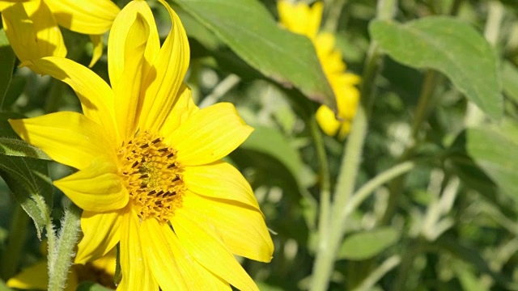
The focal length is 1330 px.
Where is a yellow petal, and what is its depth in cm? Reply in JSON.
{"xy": [131, 78], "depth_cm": 38.0}
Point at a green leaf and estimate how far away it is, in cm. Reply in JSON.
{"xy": [445, 55], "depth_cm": 49.7}
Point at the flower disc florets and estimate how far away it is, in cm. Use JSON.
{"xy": [151, 176], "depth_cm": 41.2}
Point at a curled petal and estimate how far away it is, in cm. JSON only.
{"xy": [66, 138], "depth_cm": 35.9}
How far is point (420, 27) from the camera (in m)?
0.523
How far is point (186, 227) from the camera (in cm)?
40.4
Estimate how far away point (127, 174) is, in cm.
39.9
